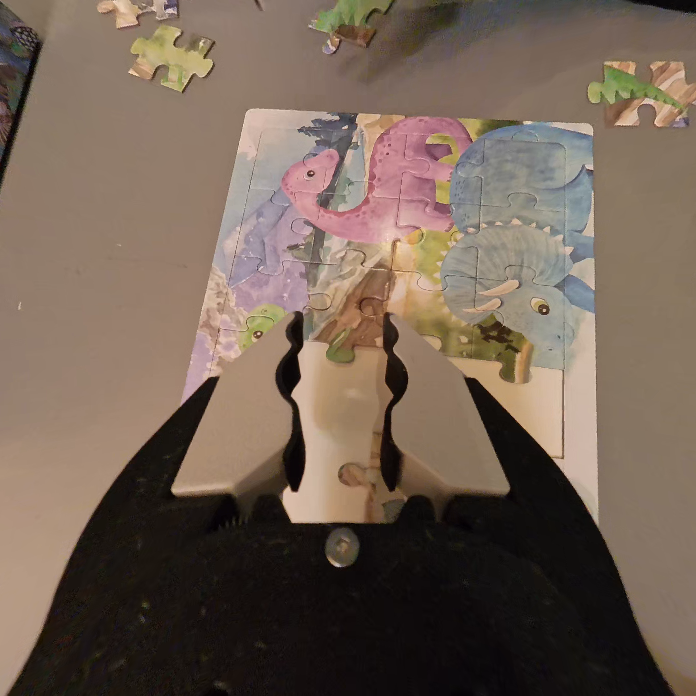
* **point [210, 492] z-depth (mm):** 62
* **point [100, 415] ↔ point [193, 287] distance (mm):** 88
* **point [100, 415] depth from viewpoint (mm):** 164
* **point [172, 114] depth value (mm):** 198
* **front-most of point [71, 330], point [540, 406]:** point [540, 406]
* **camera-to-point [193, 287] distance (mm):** 175
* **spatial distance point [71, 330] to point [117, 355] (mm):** 35
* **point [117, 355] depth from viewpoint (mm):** 170
